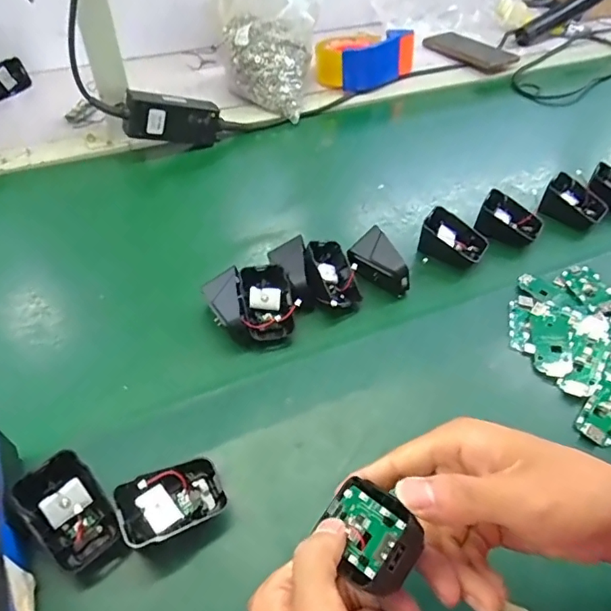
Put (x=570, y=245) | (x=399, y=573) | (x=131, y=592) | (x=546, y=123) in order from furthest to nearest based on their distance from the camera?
(x=546, y=123) > (x=570, y=245) > (x=131, y=592) > (x=399, y=573)

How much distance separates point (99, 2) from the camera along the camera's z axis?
543mm

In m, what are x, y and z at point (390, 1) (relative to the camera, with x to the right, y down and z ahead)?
(0.162, -0.578, 0.952)

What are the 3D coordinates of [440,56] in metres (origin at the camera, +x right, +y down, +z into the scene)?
(0.245, -0.454, 0.911)

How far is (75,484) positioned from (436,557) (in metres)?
0.243

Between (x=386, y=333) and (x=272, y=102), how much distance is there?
41.6 cm

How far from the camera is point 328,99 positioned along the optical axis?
769 mm

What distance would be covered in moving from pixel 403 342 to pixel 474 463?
232 millimetres

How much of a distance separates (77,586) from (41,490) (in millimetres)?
65

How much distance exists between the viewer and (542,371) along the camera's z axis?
1.456 ft

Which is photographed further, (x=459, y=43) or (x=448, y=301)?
(x=459, y=43)

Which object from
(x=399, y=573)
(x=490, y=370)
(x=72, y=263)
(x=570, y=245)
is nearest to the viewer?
(x=399, y=573)

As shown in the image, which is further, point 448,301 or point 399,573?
point 448,301

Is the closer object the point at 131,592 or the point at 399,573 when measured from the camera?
the point at 399,573

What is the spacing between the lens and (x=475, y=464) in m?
0.253

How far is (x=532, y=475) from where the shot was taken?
236 millimetres

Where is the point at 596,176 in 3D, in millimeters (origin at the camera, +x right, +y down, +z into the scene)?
(346, -153, 595)

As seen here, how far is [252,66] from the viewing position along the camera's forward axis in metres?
0.699

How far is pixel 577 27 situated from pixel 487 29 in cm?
16.8

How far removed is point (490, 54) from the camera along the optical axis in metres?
0.892

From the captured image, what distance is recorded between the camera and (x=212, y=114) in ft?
2.135

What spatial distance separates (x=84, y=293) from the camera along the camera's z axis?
2.274 ft
